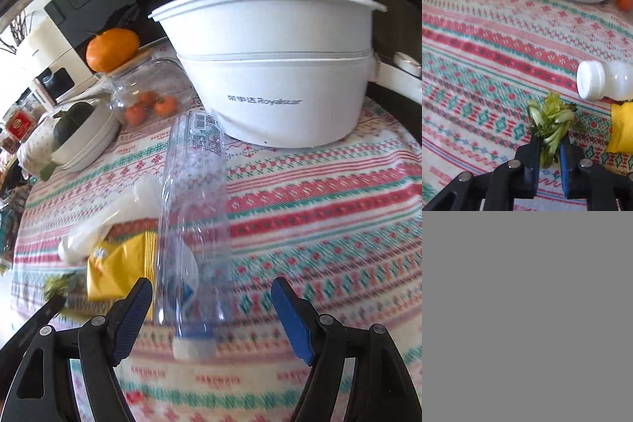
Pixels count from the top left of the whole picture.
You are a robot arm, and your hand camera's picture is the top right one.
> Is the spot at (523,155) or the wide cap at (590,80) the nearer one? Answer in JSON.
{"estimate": "spot at (523,155)"}
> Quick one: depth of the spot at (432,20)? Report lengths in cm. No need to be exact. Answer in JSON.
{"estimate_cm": 19}
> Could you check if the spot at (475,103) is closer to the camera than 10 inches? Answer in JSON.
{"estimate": true}
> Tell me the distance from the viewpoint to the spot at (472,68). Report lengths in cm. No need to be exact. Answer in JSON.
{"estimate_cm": 16}
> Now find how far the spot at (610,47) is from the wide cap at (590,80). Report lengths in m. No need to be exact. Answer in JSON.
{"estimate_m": 0.11}
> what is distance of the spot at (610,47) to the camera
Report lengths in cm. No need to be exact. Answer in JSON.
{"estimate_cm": 20}
